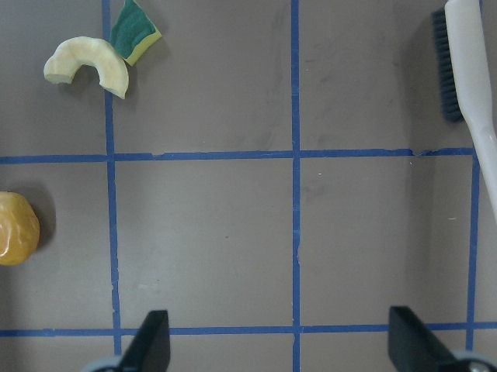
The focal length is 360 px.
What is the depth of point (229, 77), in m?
0.466
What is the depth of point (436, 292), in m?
0.487
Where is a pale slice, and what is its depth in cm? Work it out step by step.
Position in the image: (80, 50)
Edges: (53, 55), (127, 72)
Size in the image = sqrt((127 - 53)^2 + (72 - 55)^2) = 76 px
True size ≈ 8.9 cm
Depth = focal length * true size / size in the image = 360 * 8.9 / 76 = 42.2 cm
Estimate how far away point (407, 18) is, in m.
0.461
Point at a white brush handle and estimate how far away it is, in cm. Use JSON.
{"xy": [463, 17], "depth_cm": 41.2}
